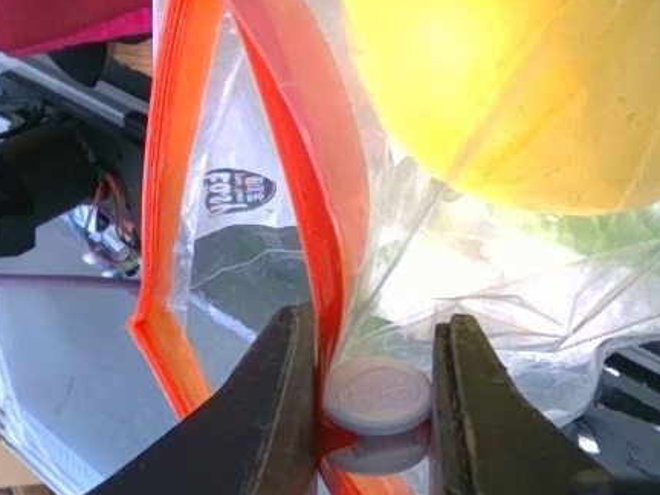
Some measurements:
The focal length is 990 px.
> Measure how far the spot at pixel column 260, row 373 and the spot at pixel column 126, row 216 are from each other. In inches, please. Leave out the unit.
23.7
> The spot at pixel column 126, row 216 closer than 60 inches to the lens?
Yep
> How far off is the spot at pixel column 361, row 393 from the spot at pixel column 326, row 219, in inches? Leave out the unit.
1.0
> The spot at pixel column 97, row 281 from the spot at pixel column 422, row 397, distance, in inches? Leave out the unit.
27.0
